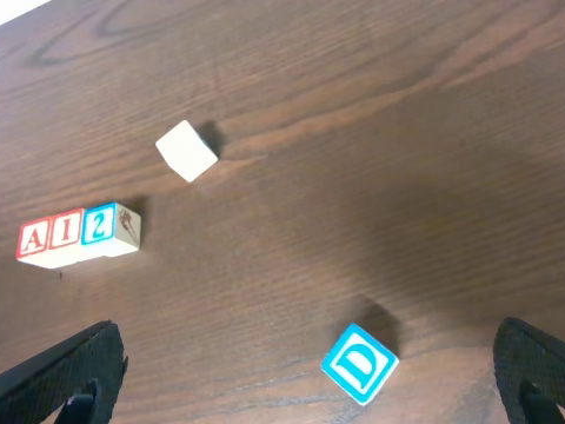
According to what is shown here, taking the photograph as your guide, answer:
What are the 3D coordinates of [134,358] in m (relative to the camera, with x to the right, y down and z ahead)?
(-0.103, 0.103, 0.273)

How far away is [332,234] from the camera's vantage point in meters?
0.260

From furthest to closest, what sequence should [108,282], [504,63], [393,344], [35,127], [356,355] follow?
[35,127]
[108,282]
[504,63]
[393,344]
[356,355]

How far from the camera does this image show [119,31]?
424 millimetres

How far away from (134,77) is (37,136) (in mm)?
119

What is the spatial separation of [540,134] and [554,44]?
0.076 metres

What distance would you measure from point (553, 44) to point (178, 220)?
1.003ft

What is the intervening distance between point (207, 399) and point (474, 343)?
0.167m

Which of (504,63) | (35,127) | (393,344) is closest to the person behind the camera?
(393,344)

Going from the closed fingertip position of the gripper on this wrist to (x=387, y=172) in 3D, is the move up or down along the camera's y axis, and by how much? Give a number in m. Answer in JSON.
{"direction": "up", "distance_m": 0.062}

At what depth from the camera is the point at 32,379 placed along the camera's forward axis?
0.227 ft

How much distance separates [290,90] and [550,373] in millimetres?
285

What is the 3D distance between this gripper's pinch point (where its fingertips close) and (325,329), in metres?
0.151

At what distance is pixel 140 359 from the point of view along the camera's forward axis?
0.890 feet

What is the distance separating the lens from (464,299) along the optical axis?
0.719 feet

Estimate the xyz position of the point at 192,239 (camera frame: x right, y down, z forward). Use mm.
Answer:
(-68, 21, 294)

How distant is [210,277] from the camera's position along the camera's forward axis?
27.7 centimetres

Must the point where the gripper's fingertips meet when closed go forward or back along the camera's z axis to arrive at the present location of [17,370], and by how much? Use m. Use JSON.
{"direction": "back", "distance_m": 0.023}

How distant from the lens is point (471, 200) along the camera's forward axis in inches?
9.37

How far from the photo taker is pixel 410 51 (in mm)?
295

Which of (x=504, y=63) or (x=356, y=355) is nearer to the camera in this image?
(x=356, y=355)

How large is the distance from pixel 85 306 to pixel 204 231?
0.111m

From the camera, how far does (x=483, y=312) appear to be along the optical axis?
0.700ft

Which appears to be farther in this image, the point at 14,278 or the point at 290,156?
the point at 14,278

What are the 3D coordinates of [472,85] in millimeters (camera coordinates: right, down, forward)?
(137, -91, 267)

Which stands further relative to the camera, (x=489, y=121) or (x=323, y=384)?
(x=489, y=121)

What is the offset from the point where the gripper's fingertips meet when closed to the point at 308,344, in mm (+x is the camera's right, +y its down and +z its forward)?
(12, 48, 144)
